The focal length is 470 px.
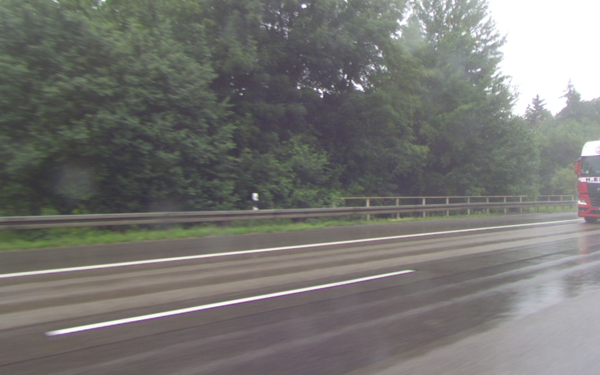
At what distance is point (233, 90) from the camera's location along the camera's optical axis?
70.6 feet

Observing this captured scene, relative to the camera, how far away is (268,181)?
22046 millimetres

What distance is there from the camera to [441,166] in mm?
38744

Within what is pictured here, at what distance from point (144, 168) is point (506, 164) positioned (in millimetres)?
24677

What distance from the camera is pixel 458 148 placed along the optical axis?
1312 inches

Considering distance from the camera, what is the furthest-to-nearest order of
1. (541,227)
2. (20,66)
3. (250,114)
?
(250,114) > (541,227) > (20,66)

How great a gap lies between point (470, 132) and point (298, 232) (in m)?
22.5

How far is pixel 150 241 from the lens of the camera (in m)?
13.1

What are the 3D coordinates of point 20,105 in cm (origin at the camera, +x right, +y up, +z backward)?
(-793, 223, -1361)

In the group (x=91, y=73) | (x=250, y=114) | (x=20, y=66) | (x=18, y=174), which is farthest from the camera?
(x=250, y=114)

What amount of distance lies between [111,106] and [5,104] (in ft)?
9.48

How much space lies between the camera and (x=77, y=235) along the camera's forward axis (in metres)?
12.9

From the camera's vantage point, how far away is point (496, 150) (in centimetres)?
3189

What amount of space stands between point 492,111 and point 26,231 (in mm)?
34027

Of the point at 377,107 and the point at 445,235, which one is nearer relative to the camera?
the point at 445,235

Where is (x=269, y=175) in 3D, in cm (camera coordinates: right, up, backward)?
(-134, 51, -2126)

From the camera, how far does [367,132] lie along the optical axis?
28.5 meters

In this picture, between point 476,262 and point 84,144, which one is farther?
point 84,144

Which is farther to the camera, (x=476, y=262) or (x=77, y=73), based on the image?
(x=77, y=73)

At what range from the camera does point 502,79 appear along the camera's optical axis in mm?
38273

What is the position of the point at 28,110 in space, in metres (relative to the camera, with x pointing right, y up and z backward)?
(-7.77, 2.13, -13.72)

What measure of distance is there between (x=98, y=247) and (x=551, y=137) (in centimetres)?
5116

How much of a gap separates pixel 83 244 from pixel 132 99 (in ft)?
16.9
